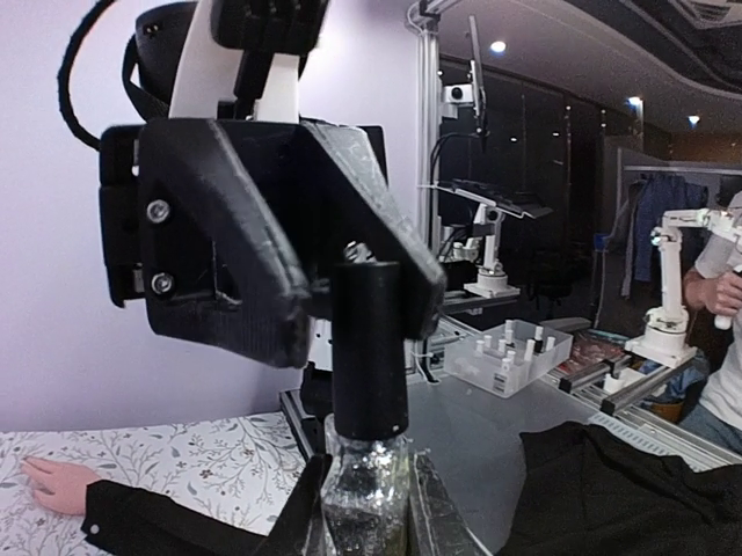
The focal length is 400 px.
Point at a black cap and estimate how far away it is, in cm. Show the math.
Location: (369, 377)
Edges: (363, 264), (372, 439)
Span in pixels = √((372 - 363)² + (439 - 264)²) = 175 px
True span ≈ 3.4 cm
Depth = focal length · true span / span in pixels = 400 · 3.4 / 175 = 7.8 cm
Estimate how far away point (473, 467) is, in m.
0.498
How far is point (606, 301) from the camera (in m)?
1.424
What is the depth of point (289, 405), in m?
0.669
